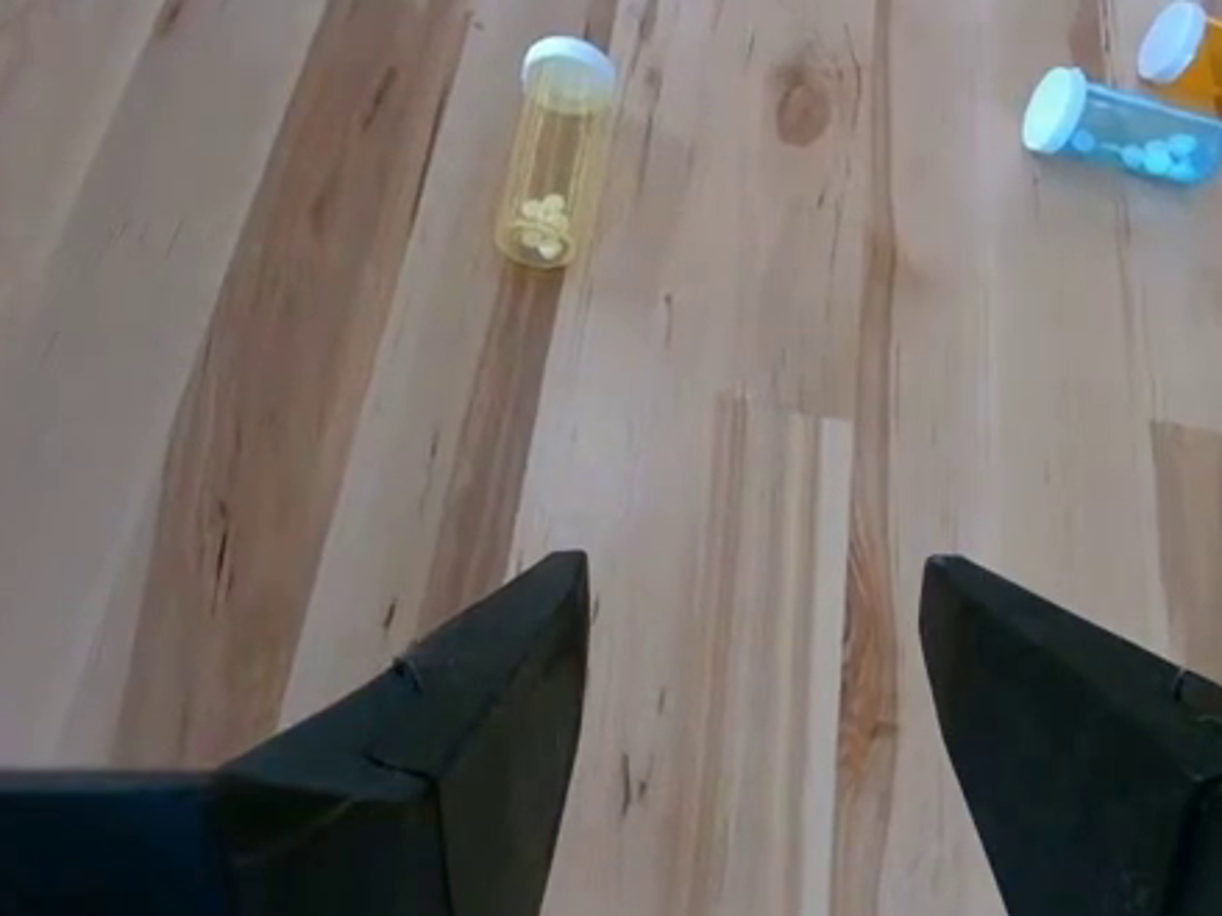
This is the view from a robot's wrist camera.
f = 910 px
Q: Drawing a vertical divider line midway between the yellow bottle near 552,148 and the blue bottle near 1125,126, which side of it is the blue bottle near 1125,126 on, right or left?
A: right
Q: Turn the photo upside down with a half-turn. Is the blue bottle near 1125,126 then to the left or right of the yellow bottle near 552,148?
A: left
